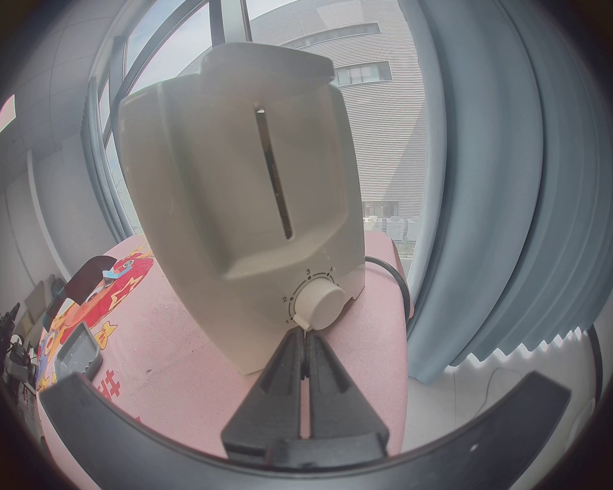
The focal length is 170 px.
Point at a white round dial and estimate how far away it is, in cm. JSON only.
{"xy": [320, 301], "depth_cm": 8.1}
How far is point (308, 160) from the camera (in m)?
0.072
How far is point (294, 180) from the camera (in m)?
0.071
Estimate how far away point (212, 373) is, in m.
0.095
